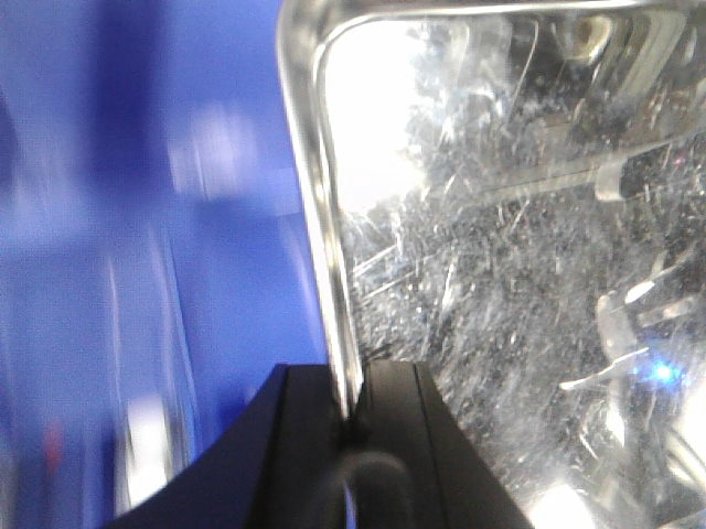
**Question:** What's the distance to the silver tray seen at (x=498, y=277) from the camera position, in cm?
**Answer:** 17.0 cm

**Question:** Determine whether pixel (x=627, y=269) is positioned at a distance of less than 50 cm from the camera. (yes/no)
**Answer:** yes

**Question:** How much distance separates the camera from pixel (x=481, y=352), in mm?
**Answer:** 170 mm

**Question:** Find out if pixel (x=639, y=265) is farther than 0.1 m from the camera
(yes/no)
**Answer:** yes

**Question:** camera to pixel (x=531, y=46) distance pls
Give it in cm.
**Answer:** 16.2 cm

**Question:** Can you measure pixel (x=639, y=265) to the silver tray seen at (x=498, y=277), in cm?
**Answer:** 5.5 cm

